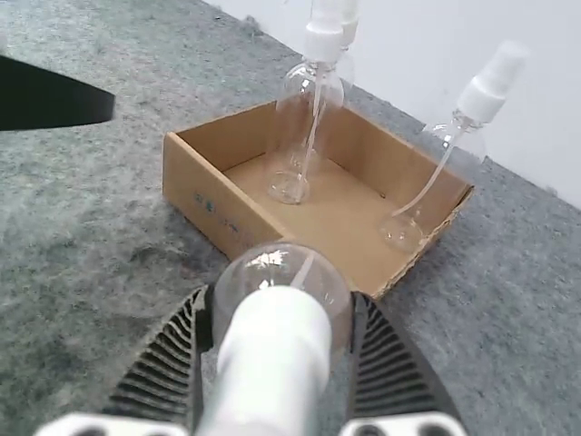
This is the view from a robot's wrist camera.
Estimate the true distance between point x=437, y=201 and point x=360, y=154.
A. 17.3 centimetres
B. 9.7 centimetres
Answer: B.
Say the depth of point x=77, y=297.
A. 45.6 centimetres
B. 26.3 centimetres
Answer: B.
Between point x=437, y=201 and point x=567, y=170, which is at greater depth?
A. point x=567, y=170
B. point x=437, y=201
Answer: A.
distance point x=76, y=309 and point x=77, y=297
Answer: 0.9 centimetres
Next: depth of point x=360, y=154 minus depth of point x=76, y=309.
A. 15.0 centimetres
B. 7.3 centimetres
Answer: A.
